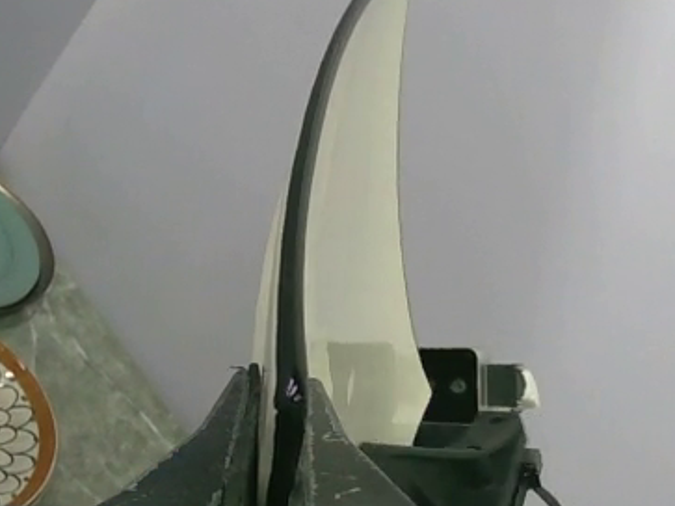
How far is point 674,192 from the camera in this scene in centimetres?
61.0

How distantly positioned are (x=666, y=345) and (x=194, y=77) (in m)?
0.536

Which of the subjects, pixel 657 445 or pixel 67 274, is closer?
pixel 657 445

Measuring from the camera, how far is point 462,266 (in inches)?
27.12

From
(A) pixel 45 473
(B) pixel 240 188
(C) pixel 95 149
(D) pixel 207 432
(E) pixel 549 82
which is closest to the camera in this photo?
(D) pixel 207 432

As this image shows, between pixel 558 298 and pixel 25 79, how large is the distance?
0.645 meters

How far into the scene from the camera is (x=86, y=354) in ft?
2.530

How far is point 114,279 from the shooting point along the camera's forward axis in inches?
33.89

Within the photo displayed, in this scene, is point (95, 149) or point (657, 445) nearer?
point (657, 445)

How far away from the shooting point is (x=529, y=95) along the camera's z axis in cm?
65.1

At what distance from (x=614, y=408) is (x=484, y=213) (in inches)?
8.23

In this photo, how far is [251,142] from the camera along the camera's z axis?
2.519 ft

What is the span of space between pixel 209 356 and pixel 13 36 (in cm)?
40.8

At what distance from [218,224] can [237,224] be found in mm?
23

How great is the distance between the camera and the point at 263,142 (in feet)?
2.502

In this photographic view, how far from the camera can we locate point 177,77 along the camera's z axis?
79.7cm

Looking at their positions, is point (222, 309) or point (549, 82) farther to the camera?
point (222, 309)

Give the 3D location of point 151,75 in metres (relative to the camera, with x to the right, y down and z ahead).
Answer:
(-0.206, -0.195, 0.812)

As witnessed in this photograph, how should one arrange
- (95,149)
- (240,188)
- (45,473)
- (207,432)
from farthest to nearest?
(95,149) → (240,188) → (45,473) → (207,432)

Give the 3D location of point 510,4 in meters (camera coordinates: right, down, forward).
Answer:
(0.150, -0.215, 0.651)

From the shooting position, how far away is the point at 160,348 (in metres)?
0.841

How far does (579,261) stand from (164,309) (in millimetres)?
456

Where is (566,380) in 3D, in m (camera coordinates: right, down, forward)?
(0.207, 0.116, 0.659)
